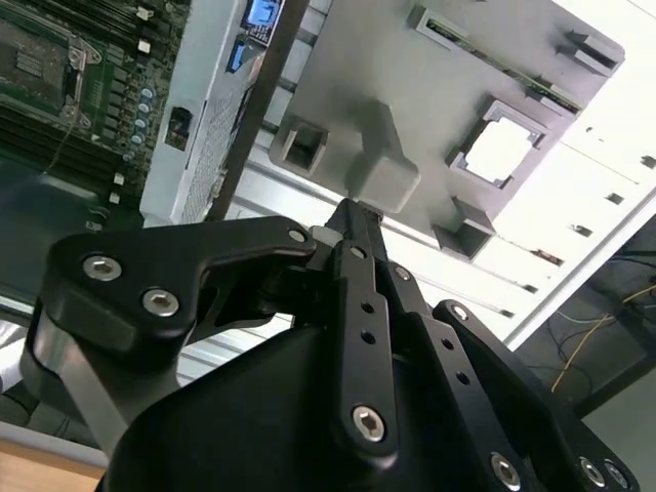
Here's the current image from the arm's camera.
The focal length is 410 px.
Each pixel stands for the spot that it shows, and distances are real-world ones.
Euclidean pixel <204, 103>–pixel <236, 428>:
0.15 m
distance camera to pixel <236, 428>:
0.06 m
pixel <588, 455>/pixel <254, 27> closer to camera:
Pixel <588, 455>
measured distance pixel <155, 192> to pixel <575, 116>:
0.31 m
pixel <150, 40> distance to camera:
0.29 m
sensor-to-pixel <575, 116> distance:
0.31 m
camera range to pixel <155, 192>:
0.20 m
